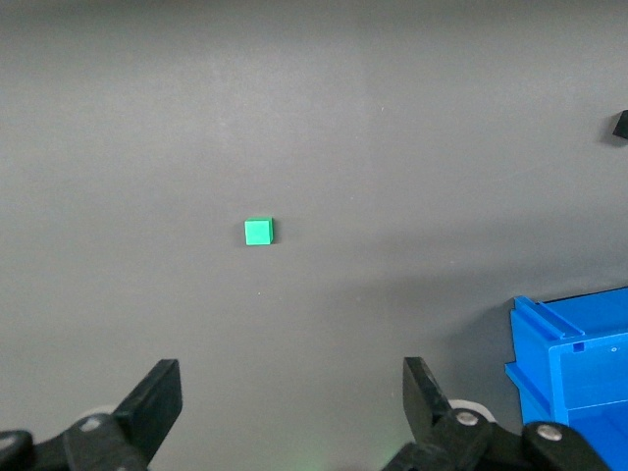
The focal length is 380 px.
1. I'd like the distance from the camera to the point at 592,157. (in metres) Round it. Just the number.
0.55
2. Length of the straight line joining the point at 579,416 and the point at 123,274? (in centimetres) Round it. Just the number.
80
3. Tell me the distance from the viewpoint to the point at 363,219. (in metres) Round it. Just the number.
0.58
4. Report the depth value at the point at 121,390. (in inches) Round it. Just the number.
26
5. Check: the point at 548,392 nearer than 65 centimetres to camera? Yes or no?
Yes
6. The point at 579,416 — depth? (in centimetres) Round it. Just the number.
64
